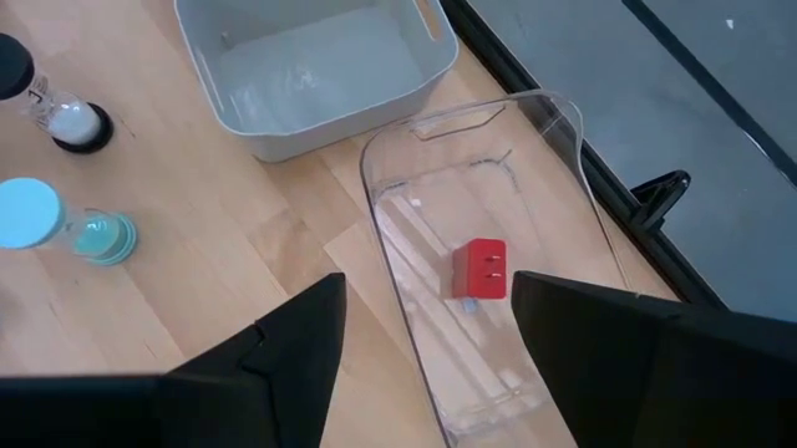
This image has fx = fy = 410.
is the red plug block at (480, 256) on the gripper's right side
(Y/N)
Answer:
Y
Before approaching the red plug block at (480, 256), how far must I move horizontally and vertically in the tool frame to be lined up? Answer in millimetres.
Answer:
right 53mm / down 79mm
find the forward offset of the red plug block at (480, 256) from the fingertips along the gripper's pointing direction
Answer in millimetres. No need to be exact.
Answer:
~191mm
